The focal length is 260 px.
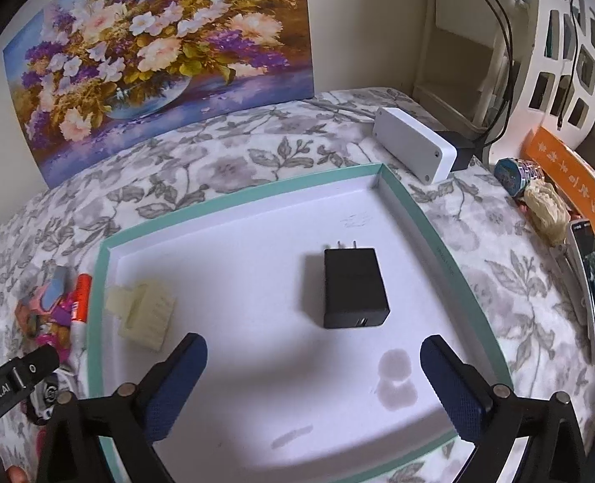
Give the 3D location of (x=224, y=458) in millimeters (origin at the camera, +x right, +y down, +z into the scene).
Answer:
(-52, 142, 120)

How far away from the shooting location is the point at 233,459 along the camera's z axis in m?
0.120

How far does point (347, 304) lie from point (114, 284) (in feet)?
0.718

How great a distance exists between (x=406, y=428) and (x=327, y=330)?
91 millimetres

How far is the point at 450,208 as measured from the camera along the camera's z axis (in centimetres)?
23.7

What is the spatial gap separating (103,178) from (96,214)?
99 mm

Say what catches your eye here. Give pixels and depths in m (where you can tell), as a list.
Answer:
- black charger (355, 287): 0.160 m
- flower painting (161, 62)
- white box (415, 150): 0.254 m

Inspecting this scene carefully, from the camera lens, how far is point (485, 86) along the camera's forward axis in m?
0.281

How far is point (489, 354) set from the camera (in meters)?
0.132

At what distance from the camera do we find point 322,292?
0.190 metres

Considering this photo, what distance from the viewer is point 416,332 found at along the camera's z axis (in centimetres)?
16.5

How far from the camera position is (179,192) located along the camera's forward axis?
0.906ft

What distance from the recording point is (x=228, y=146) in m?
0.319

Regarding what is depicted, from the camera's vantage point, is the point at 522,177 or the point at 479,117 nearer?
the point at 522,177

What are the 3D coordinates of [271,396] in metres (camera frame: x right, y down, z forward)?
(-0.018, 0.102, 0.147)

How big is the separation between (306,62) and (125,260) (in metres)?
0.389

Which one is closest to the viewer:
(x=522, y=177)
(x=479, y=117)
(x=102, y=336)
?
(x=102, y=336)

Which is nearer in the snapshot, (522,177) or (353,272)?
(353,272)
